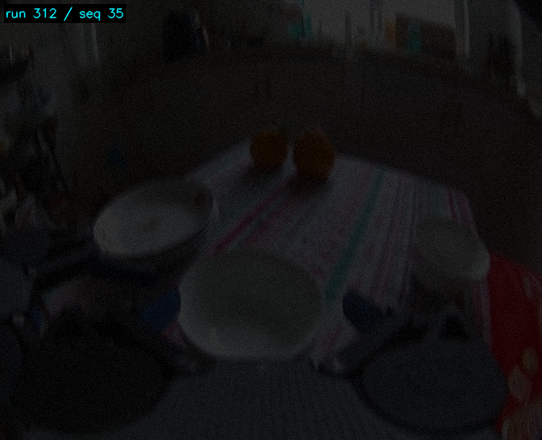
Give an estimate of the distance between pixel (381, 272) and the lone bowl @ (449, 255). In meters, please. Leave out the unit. 0.103
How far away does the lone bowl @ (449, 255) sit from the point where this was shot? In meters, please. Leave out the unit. 0.264
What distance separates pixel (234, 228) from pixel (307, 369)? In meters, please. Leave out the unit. 0.308
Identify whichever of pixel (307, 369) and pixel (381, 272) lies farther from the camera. pixel (381, 272)
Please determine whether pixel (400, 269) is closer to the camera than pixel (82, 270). No
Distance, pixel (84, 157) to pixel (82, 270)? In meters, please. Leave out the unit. 1.785
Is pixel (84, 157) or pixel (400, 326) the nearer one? pixel (400, 326)
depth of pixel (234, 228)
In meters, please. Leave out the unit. 0.355
